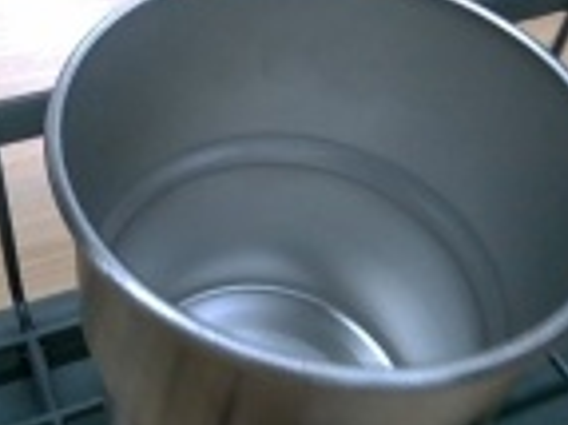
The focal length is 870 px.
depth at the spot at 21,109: 0.157 m.
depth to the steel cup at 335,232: 0.177 m.
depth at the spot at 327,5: 0.150 m.
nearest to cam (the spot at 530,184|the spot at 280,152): The spot at 530,184.
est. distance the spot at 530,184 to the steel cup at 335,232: 0.045 m.
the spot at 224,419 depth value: 0.108 m.
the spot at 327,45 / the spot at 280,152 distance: 0.025 m.
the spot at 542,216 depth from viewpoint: 0.141 m.
